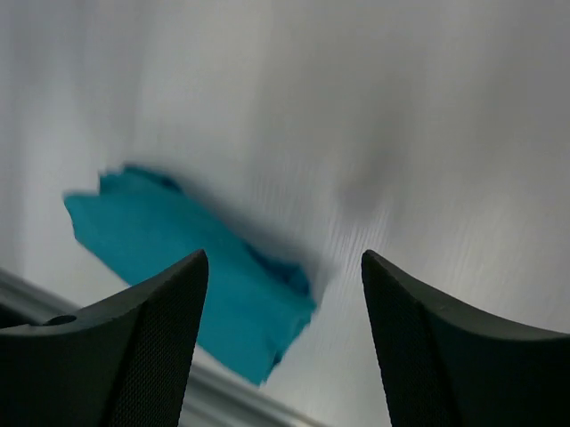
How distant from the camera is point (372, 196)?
280mm

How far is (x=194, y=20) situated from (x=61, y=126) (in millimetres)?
207

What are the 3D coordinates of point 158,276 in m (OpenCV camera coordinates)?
(-0.040, 0.018, 0.109)

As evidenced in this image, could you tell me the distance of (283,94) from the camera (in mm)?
299

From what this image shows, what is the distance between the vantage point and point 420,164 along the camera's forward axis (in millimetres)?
265

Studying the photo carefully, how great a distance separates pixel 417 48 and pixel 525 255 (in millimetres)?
174

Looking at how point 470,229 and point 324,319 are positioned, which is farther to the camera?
point 324,319

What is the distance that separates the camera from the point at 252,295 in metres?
0.29

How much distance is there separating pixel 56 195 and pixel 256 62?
294 mm

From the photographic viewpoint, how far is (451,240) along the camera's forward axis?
263 millimetres

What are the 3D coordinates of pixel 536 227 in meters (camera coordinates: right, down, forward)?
(0.180, 0.006, 0.246)

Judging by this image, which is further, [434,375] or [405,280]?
[405,280]

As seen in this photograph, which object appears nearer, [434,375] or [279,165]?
[434,375]

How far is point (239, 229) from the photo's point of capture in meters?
0.33

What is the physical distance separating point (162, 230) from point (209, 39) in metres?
0.18

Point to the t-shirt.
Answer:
(210, 300)

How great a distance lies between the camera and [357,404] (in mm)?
313

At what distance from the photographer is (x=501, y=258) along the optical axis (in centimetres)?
25.5
